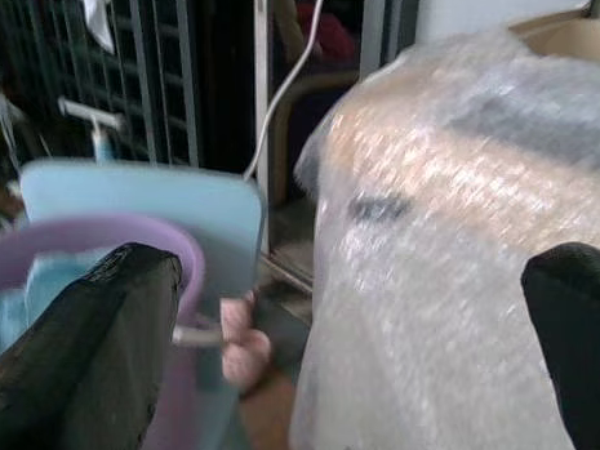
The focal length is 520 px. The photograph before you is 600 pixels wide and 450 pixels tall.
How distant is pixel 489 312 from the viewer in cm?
28.5

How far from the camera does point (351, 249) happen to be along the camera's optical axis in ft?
1.175

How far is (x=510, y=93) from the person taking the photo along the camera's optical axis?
0.317 metres

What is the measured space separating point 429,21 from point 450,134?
2.206 feet

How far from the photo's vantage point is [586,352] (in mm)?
82

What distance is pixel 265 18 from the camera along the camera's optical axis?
1265 millimetres

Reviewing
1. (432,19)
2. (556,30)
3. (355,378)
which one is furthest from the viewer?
(432,19)

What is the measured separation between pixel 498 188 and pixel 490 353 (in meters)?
0.091

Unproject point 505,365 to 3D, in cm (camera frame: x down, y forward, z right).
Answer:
(7.7, 28.3, 11.2)

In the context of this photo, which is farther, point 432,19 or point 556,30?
point 432,19

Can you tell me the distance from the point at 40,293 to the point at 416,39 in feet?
2.393

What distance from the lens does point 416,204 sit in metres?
0.316

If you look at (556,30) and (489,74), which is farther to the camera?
(556,30)

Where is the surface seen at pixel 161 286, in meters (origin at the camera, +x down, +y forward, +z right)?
(0.011, 0.091, -0.024)

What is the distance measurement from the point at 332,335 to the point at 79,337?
336 millimetres

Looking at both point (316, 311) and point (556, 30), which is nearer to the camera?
point (316, 311)

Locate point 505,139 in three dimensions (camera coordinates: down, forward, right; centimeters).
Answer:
(-4.7, 29.0, 11.4)

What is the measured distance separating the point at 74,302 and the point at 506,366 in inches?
10.37

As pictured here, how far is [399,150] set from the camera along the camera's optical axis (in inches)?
12.81

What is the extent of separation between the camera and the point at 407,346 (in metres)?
0.331

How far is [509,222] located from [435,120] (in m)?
0.079

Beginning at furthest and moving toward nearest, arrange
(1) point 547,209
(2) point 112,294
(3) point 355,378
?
1. (3) point 355,378
2. (1) point 547,209
3. (2) point 112,294

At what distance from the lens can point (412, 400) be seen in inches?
13.14
